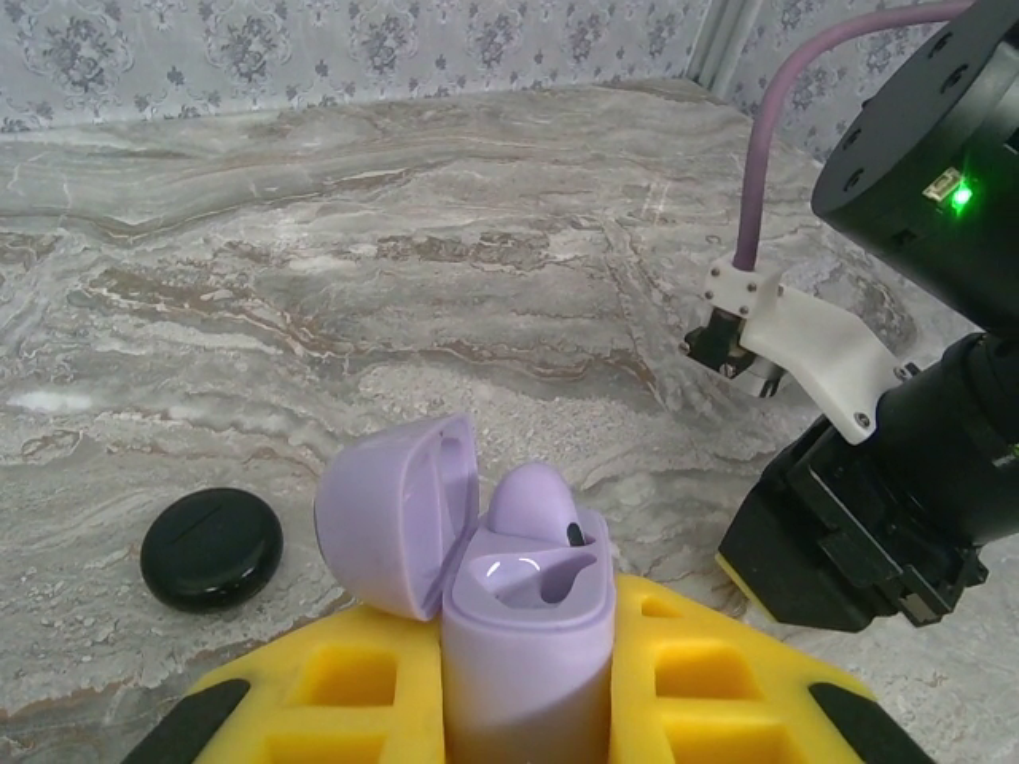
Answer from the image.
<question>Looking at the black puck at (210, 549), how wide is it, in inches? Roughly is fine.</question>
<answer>My estimate is 2 in.</answer>
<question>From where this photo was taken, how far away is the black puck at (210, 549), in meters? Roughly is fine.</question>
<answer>Its depth is about 0.23 m.</answer>
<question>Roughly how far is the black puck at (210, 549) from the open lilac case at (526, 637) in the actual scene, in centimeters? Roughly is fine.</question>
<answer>21 cm or so.</answer>
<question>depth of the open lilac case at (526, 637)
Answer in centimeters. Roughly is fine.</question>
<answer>Around 6 cm.</answer>
